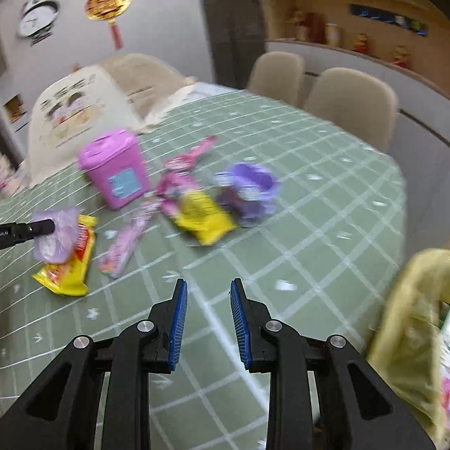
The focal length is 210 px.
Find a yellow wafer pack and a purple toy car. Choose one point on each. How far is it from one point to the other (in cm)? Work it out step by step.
Yellow wafer pack: at (62, 278), depth ≈ 20.8 cm
Purple toy car: at (248, 188), depth ≈ 21.6 cm
Offset across the image ≈ 23.8 cm
Depth offset = 21.6 − 20.8 = 0.8 cm
Distance = √(offset across the image² + depth offset²) = √(23.8² + 0.8²) = 23.8 cm
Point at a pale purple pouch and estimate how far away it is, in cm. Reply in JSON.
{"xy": [54, 249], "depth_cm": 20.5}
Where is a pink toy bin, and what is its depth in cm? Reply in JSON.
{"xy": [112, 161], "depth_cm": 24.1}
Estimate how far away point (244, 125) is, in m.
0.41
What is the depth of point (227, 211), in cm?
25.7
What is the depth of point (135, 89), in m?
0.61
